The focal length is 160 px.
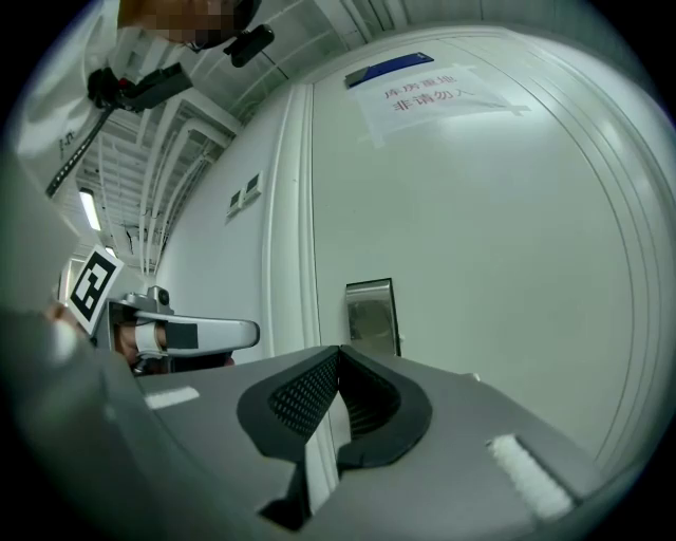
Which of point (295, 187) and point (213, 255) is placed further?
point (213, 255)

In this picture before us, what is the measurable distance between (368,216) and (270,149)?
0.456 meters

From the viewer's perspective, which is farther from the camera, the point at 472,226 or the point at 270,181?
the point at 270,181

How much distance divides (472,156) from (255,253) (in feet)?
1.562

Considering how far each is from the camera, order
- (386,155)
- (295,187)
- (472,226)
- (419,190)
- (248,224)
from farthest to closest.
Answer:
(248,224), (295,187), (386,155), (419,190), (472,226)

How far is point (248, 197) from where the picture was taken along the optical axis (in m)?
0.426

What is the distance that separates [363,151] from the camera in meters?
0.263

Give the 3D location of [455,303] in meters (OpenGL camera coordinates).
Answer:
(0.142, -0.044, -0.168)

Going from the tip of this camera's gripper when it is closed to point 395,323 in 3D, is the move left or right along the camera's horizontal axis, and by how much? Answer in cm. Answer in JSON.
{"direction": "right", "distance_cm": 8.1}

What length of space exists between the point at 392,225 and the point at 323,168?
0.673 ft

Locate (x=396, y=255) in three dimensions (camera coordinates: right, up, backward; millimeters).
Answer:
(79, 18, -214)

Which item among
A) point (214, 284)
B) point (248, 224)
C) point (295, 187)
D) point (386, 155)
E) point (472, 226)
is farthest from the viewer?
point (214, 284)

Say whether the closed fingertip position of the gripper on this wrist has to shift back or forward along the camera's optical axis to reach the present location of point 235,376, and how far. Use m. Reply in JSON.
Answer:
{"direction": "back", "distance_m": 0.052}

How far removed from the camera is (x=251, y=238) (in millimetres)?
389

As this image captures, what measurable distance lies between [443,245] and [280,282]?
0.889ft

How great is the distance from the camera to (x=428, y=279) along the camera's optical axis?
0.620ft

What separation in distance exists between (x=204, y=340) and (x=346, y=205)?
26.3cm

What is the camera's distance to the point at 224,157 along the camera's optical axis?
30.45 inches

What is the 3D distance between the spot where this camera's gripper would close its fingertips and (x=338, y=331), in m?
0.141

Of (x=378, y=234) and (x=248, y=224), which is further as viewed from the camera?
(x=248, y=224)

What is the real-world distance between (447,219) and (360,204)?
0.134 metres

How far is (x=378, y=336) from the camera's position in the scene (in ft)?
0.658

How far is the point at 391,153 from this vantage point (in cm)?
23.5

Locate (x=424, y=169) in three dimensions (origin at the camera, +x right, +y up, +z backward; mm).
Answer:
(129, 151, -205)

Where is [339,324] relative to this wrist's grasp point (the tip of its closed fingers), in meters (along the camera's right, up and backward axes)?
(0.007, -0.036, -0.134)

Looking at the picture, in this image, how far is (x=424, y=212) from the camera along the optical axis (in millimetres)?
201

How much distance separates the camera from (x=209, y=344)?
9.5 cm
